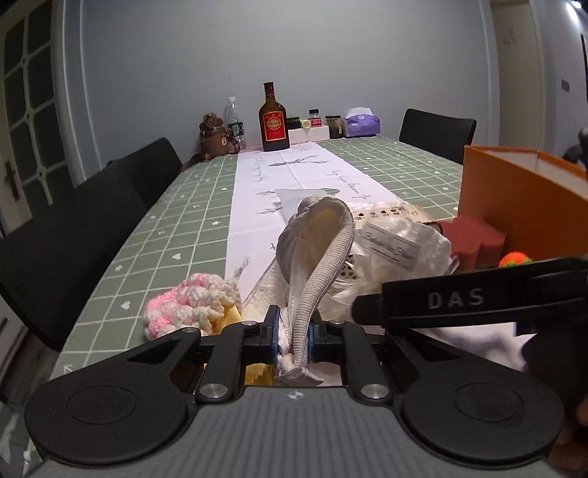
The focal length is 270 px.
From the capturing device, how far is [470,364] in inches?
2.45

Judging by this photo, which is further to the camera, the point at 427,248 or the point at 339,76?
the point at 339,76

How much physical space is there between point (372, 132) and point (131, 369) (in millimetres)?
1164

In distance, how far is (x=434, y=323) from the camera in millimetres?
85

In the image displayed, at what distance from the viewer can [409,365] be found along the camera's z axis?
0.230 feet

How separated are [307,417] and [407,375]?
3.5cm

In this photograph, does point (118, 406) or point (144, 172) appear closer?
point (118, 406)

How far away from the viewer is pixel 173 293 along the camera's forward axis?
0.24 m

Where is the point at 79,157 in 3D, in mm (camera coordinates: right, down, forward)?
(-997, -407, 923)

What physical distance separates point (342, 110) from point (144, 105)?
84.3cm

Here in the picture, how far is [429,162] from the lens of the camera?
65.0 cm

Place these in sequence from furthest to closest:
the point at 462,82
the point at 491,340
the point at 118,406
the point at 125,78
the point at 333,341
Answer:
the point at 462,82, the point at 125,78, the point at 491,340, the point at 333,341, the point at 118,406

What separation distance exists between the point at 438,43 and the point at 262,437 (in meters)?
1.55

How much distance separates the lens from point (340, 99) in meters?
1.04

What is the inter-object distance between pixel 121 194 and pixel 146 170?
18.8 centimetres

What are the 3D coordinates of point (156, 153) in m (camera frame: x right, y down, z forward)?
(-0.438, -0.291, 0.748)

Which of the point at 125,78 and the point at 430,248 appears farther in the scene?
the point at 125,78

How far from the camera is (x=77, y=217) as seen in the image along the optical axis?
341 mm

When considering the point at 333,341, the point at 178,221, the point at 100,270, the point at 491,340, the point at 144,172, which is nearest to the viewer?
the point at 333,341

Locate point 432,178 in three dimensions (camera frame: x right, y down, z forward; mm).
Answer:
(301, -148, 540)

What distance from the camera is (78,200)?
0.36m

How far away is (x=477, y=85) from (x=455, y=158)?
900 millimetres

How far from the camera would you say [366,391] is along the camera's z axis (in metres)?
0.06
